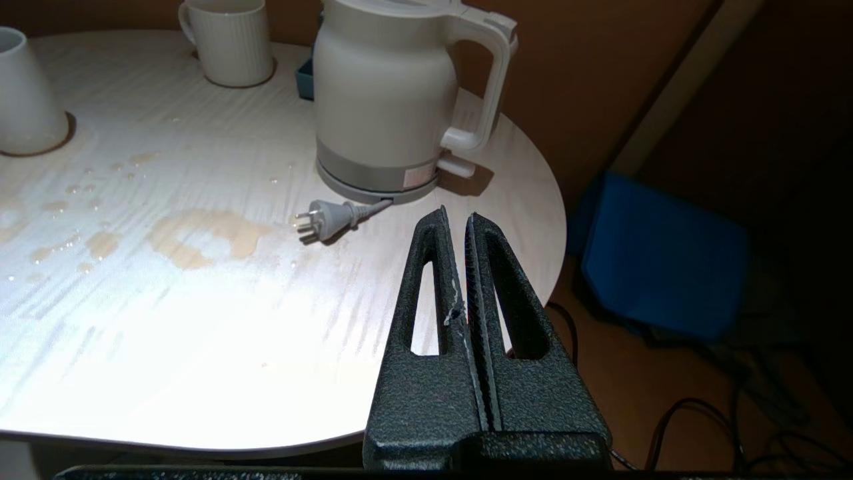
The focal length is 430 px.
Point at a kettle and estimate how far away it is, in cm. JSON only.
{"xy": [393, 100], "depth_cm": 36.1}
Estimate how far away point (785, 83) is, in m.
0.651
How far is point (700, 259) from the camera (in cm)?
72.9
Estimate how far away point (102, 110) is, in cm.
50.7
